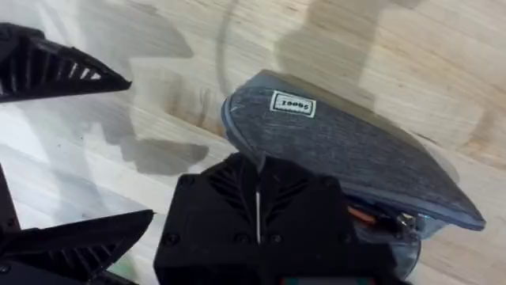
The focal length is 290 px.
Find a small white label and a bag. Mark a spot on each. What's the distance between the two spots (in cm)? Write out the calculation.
Small white label: pixel (292, 104), depth ≈ 24.1 cm
Bag: pixel (356, 150), depth ≈ 22.7 cm
Offset across the image ≈ 6.1 cm
Depth offset = 24.1 − 22.7 = 1.4 cm
Total distance = √(offset across the image² + depth offset²) = √(6.1² + 1.4²) = 6.3 cm
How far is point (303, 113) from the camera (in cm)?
23.7
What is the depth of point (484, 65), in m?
0.245
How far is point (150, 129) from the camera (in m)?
0.327
